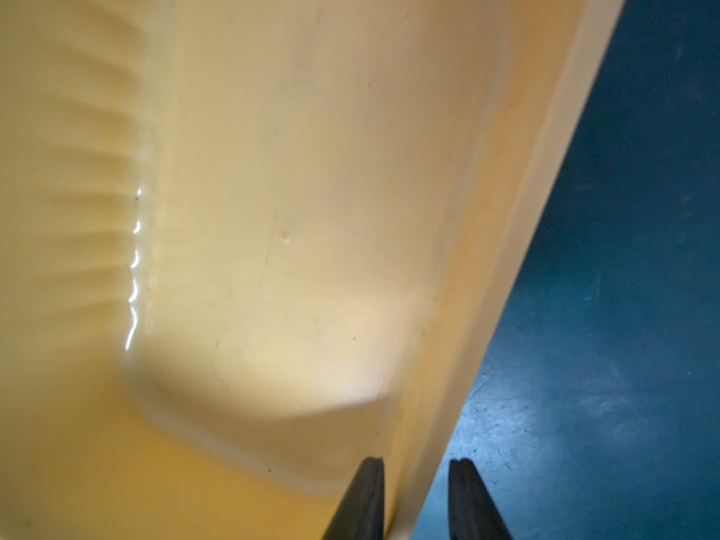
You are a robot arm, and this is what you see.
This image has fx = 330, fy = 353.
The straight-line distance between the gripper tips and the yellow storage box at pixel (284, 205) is 11 cm.
